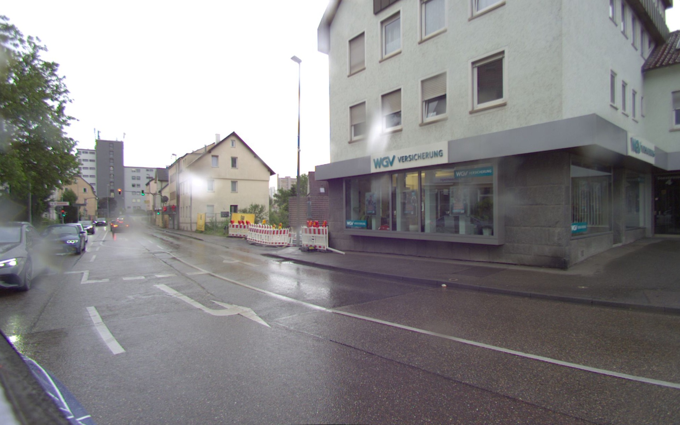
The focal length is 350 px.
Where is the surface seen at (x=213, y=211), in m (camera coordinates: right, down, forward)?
(-14.36, 0.00, 41.90)

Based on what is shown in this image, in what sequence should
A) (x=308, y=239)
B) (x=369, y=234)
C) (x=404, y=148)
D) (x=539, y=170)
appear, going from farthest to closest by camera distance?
(x=308, y=239) > (x=369, y=234) > (x=404, y=148) > (x=539, y=170)

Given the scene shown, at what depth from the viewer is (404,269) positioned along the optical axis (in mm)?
10233

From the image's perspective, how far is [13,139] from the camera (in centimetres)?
2474

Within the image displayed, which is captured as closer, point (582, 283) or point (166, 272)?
point (582, 283)

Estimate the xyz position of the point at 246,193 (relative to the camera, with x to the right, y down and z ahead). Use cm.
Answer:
(-1101, -219, 4403)

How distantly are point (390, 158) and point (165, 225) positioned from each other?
200 feet

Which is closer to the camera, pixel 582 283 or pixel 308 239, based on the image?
pixel 582 283

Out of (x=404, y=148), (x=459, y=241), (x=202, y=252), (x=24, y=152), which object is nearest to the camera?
(x=459, y=241)

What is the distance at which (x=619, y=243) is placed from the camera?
38.6 ft

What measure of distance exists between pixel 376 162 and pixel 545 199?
5.70 m

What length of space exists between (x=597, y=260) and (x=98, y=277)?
1370cm

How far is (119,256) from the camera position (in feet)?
53.3

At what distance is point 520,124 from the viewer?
9.56m

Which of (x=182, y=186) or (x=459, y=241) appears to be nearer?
(x=459, y=241)

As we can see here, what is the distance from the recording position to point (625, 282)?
7408 millimetres

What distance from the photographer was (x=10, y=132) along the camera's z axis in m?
24.0

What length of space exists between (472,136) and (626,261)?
5085 millimetres

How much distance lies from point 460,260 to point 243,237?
1971cm

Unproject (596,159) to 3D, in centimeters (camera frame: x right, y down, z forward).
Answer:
(756, -145, 1023)

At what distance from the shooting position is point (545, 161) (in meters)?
9.06

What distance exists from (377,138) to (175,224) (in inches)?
1795

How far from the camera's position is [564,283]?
743 centimetres
